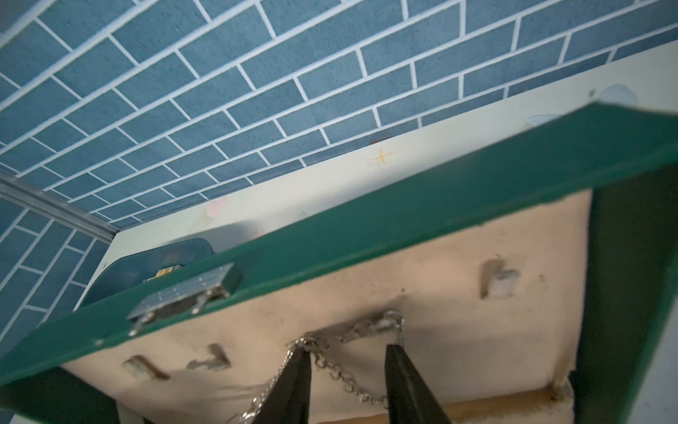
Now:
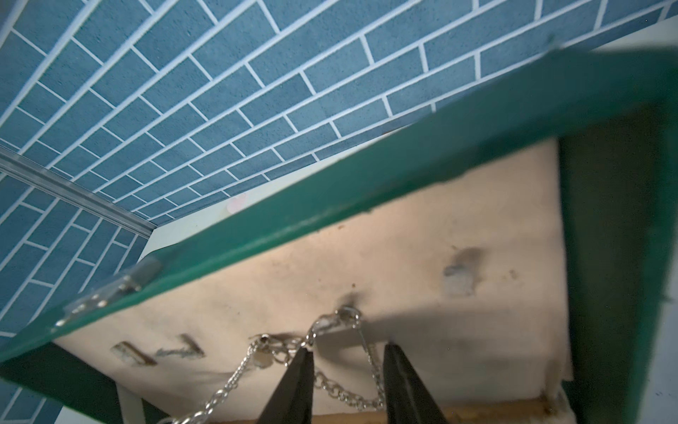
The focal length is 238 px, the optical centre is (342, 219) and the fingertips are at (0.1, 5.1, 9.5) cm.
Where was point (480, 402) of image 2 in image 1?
[492, 394]
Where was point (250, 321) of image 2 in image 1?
[292, 327]
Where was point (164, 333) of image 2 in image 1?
[190, 344]
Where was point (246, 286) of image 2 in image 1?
[298, 292]
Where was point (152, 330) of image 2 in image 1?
[176, 342]
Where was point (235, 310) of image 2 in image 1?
[278, 316]
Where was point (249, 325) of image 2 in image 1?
[289, 332]
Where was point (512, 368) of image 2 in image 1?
[525, 362]
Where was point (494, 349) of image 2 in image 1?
[512, 346]
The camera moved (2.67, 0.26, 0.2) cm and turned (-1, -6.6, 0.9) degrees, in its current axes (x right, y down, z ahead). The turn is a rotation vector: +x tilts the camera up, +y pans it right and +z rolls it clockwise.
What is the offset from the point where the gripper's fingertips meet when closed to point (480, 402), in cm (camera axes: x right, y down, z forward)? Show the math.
Same point in image 1: (492, 394)
Lens distortion: small
Corrected for the turn = (492, 394) rotated by (1, 6.6, -0.9) degrees = (534, 400)
Shift in x = 534 − 480 = 54 px
Pixels from centre = 534 − 342 = 192 px
Depth = (focal length × move right − pixels from centre × move ahead) / shift = (238 × 2.67 − 192 × 0.2) / 54 = (635.46 − 38.4) / 54 = 597.06 / 54 = 11.1 cm
Right of the camera ≈ 6.5 cm
Down from the camera ≈ 8.0 cm
From the fingertips = (right, down, depth) − fingertips = (6.5, 8.0, 11.1) − (0.1, 5.1, 9.5) = (6.4, 2.9, 1.6) cm
Between the fingers? no
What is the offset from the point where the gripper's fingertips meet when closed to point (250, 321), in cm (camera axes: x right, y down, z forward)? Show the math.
Same point in image 1: (292, 327)
Lens distortion: small
Corrected for the turn = (292, 327) rotated by (1, 6.6, -0.9) degrees = (322, 321)
Shift in x = 322 − 250 = 72 px
Pixels from centre = 322 − 342 = -20 px
Depth = (focal length × move right − pixels from centre × move ahead) / shift = (238 × 2.67 − (-20) × 0.2) / 72 = (635.46 − (-4)) / 72 = 639.46 / 72 = 8.9 cm
Right of the camera ≈ -3.4 cm
Down from the camera ≈ 3.5 cm
From the fingertips = (right, down, depth) − fingertips = (-3.4, 3.5, 8.9) − (0.1, 5.1, 9.5) = (-3.5, -1.6, -0.6) cm
Between the fingers? maybe
